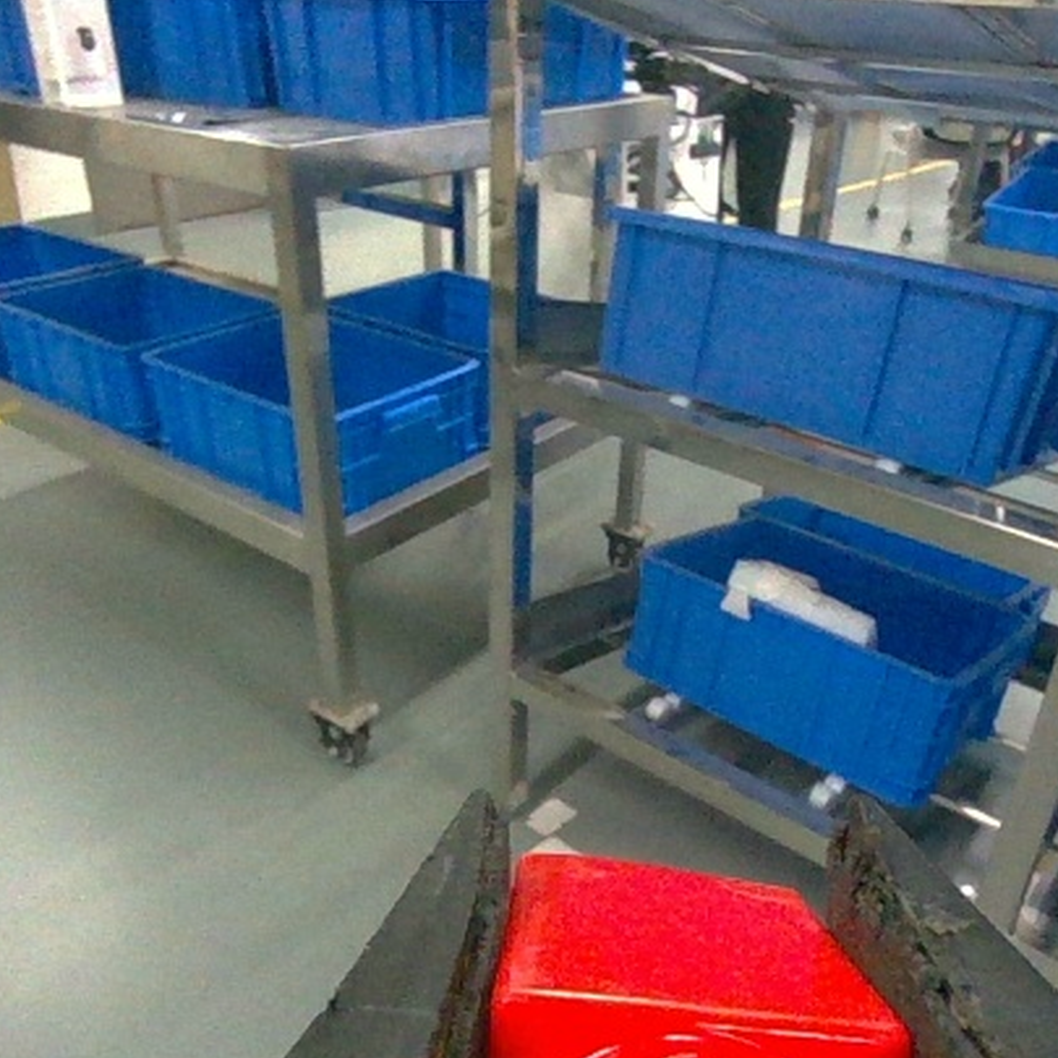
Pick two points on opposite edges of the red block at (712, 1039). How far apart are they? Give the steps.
Real span ~ 3.1 cm
Endpoints: (492, 1021), (909, 1056)
Span in the image = sqrt((909 - 492)**2 + (1056 - 1021)**2) = 418 px
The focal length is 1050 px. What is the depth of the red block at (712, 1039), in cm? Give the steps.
Distance from the camera = focal length * real span / span in the image = 1050 * 3.1 / 418 = 7.8 cm
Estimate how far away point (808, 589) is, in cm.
123.3
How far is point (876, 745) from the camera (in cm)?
120.1
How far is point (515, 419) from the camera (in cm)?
121.1
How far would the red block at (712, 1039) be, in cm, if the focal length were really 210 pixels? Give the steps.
Distance from the camera = focal length * real span / span in the image = 210 * 3.1 / 418 = 1.6 cm
